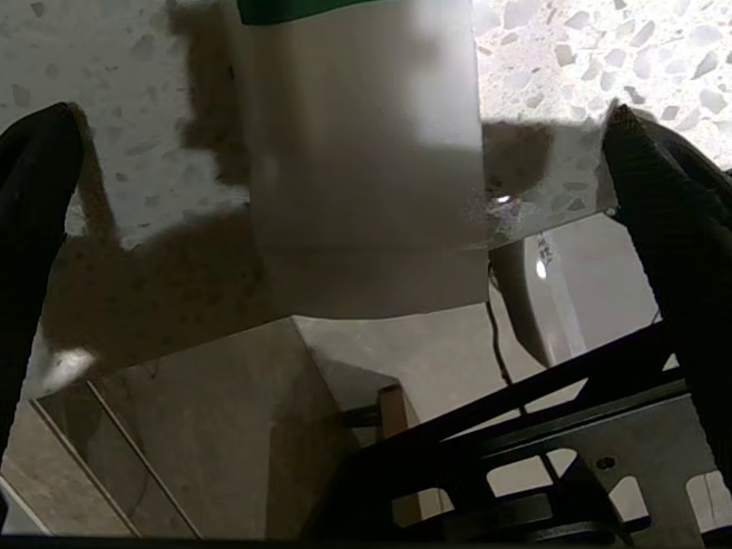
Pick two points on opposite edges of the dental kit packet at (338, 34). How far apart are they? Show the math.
Actual span ≈ 3.8 cm
Endpoints: (232, 41), (472, 27)
Span in pixels = √((472 - 232)² + (41 - 27)²) = 240 px
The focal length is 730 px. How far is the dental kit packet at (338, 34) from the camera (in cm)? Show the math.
Depth = focal length · actual span / span in pixels = 730 · 3.8 / 240 = 11.6 cm
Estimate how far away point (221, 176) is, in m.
0.13
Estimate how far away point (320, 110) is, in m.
0.12
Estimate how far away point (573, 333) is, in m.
0.82
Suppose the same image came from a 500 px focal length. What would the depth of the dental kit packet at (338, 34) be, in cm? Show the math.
Depth = focal length · actual span / span in pixels = 500 · 3.8 / 240 = 7.9 cm
